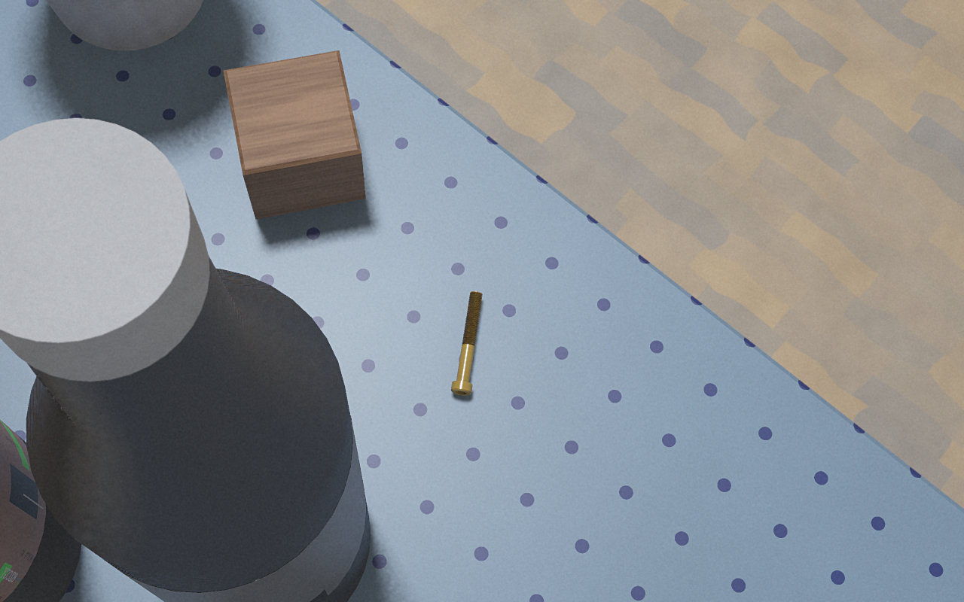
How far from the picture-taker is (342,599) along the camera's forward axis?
36.7cm

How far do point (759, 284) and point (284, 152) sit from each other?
94.8cm

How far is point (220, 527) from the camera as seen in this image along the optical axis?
0.769 feet

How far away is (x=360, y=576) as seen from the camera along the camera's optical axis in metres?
0.38

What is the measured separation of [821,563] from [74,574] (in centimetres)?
21.3

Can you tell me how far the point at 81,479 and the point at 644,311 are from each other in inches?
8.73

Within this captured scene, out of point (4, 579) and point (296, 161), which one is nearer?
point (4, 579)

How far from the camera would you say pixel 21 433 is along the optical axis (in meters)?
0.39

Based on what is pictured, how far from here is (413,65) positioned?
1.34 m

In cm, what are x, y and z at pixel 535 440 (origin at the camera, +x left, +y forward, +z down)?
(-1.6, 39.8, 4.1)

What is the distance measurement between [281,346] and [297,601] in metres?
0.10

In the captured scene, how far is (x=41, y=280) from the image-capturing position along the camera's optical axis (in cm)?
16.4

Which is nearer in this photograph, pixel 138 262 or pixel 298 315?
pixel 138 262

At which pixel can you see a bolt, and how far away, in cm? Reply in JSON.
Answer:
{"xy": [468, 346], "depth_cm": 40.1}

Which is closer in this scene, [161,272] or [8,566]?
[161,272]

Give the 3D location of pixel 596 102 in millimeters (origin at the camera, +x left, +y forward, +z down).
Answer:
(-113, 1335, -196)

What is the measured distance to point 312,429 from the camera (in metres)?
0.24

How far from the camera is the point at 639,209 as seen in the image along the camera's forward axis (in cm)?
129.9
